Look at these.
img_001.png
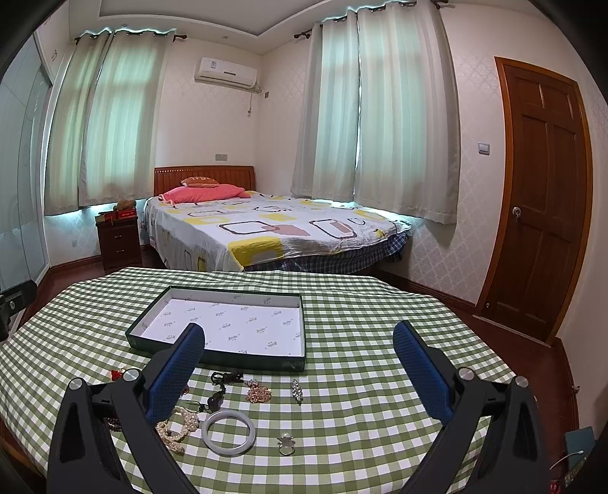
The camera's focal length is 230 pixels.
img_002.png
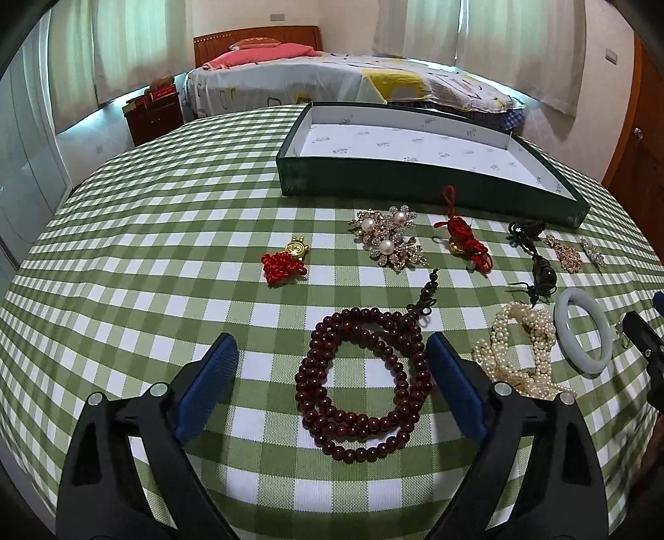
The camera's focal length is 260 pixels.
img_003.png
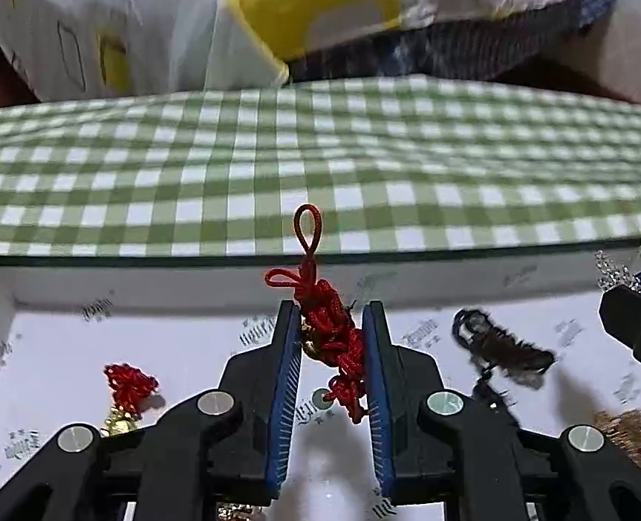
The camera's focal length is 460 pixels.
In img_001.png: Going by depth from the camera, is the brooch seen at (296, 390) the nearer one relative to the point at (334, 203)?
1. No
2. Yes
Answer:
2
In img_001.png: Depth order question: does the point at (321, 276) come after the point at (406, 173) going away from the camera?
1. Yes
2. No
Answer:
2
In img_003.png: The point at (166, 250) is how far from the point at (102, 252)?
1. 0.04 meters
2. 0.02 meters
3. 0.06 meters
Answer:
1
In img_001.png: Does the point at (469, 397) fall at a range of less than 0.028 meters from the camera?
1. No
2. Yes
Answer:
1
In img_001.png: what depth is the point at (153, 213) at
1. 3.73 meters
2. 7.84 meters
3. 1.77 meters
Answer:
3
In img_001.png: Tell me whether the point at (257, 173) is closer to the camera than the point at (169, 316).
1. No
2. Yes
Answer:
1
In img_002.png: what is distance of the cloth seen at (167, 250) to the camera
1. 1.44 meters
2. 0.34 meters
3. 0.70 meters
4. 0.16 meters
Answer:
4
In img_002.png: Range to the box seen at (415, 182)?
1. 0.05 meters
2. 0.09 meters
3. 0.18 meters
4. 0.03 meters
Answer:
3
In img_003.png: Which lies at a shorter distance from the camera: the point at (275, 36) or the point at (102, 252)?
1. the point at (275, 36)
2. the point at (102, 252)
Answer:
2
